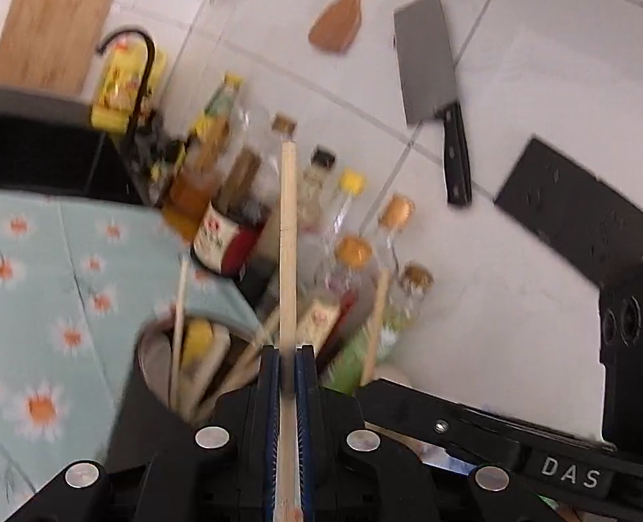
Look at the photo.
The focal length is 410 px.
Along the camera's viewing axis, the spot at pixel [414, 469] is 7.1 cm out.
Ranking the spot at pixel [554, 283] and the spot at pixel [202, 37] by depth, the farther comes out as the spot at pixel [202, 37].
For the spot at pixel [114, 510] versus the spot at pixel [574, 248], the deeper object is the spot at pixel [574, 248].
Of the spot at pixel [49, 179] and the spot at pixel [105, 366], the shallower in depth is the spot at pixel [105, 366].
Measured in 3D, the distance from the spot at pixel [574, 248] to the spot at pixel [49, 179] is 110.4 cm.
